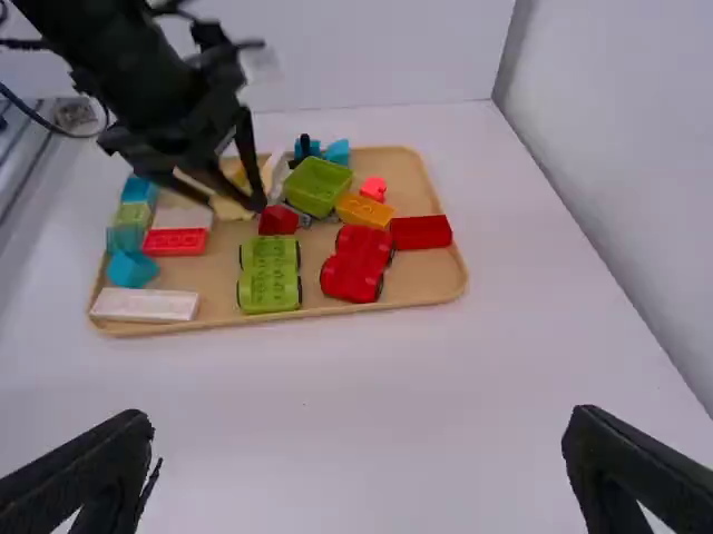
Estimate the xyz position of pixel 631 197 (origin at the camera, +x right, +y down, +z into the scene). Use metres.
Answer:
(0.300, -0.082, 0.476)

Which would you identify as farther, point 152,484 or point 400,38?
point 400,38

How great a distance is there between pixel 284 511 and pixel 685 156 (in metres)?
0.469

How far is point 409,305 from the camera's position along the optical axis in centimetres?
44.0

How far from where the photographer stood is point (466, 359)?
1.330 feet

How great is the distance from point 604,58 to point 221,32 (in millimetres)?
429

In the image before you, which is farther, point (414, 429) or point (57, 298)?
point (57, 298)

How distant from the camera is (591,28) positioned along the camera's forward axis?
515 millimetres

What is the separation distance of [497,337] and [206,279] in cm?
30.0

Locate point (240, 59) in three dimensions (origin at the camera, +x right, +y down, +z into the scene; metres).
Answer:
(-0.088, -0.159, 0.323)

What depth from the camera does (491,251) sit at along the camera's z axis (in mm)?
498

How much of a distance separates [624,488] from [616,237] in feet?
1.644

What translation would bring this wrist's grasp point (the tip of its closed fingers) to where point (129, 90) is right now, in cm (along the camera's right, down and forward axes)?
(-13.8, -14.4, 16.5)

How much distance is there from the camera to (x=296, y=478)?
1.094 ft

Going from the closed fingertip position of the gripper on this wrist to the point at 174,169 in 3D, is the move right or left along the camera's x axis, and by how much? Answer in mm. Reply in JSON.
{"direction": "left", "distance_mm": 137}

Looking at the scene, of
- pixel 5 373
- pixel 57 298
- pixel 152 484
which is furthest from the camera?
pixel 57 298

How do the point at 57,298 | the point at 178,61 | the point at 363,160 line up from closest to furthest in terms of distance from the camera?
1. the point at 178,61
2. the point at 57,298
3. the point at 363,160

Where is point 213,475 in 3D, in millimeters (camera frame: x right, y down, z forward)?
(-111, 157, 334)

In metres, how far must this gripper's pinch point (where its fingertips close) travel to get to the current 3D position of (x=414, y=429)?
0.287

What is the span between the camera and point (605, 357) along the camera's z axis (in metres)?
0.412

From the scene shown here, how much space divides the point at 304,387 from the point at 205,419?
0.086 m

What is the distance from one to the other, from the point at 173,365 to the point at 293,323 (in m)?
0.115

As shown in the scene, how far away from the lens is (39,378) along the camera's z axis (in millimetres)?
381

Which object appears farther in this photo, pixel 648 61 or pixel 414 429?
pixel 648 61

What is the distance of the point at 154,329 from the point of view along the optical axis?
16.07 inches

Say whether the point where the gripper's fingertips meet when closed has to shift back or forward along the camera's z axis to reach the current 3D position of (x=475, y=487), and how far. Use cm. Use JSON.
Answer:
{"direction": "forward", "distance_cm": 23.8}

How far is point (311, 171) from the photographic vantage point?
518 mm
